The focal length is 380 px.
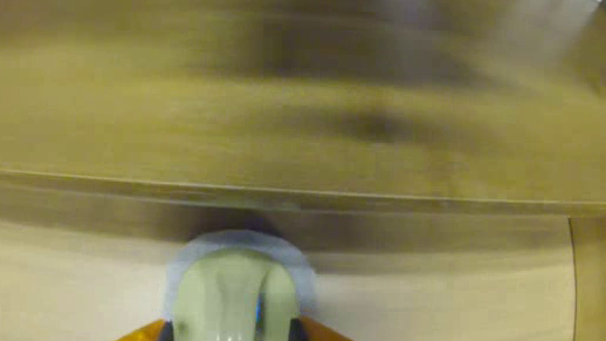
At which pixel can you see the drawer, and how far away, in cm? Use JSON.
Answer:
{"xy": [2, 300], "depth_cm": 15.2}

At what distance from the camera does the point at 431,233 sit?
0.205 m

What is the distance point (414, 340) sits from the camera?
7.06 inches

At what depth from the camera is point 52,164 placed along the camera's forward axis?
0.260 ft

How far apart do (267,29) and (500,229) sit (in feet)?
0.635

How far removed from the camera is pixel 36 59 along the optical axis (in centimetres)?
9.5

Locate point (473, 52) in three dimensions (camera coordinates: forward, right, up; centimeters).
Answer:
(12.0, 6.4, 4.8)

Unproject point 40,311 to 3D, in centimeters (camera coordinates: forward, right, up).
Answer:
(15.5, -14.0, -9.0)

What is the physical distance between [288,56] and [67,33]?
7.6cm

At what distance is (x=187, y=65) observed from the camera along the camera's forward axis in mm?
99

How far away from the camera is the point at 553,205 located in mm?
96

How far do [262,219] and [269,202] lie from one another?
111 millimetres

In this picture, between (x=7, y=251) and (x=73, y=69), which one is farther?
(x=7, y=251)

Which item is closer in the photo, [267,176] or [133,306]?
[267,176]

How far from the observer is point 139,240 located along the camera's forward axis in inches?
7.15

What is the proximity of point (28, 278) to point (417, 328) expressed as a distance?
219mm

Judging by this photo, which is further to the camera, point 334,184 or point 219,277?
point 219,277

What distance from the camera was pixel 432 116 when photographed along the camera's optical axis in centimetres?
10.1
